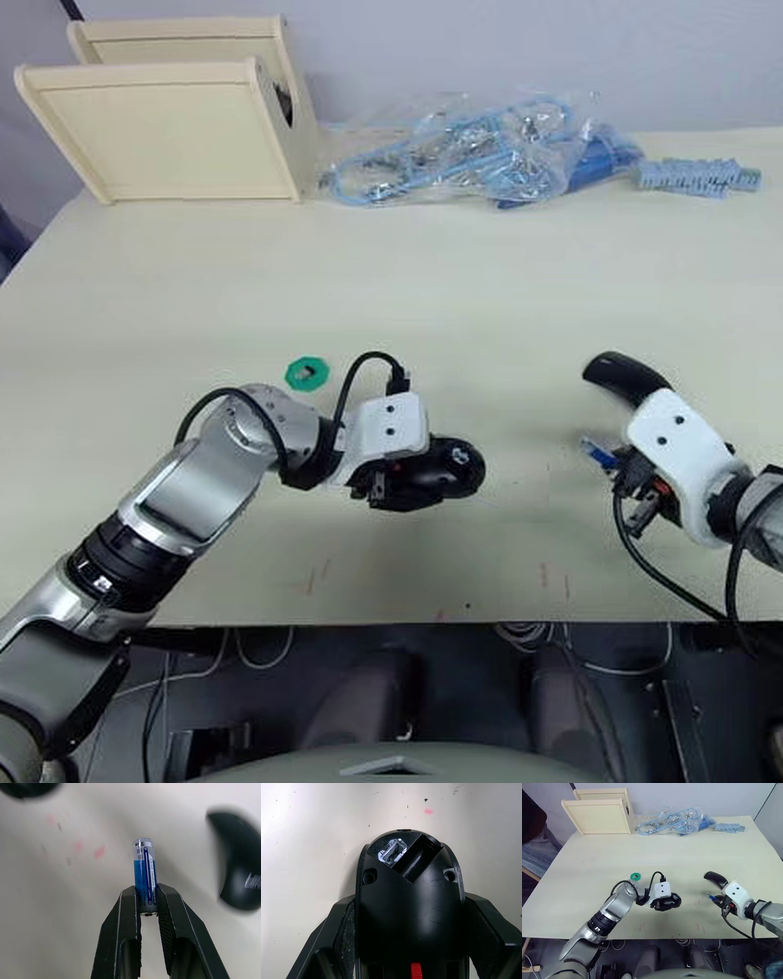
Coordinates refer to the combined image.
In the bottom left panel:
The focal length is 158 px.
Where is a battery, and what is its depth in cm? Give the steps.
Position in the image: (144, 871)
Edge pixels: (134, 876), (155, 874)
Size in the image = √((155 − 134)² + (876 − 874)²) = 21 px
Real size ≈ 1.3 cm
Distance from the camera = focal length × real size ÷ size in the image = 158 × 1.3 ÷ 21 = 9.8 cm
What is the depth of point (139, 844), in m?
0.10
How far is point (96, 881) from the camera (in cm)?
13.5
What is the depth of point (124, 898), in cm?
8.0
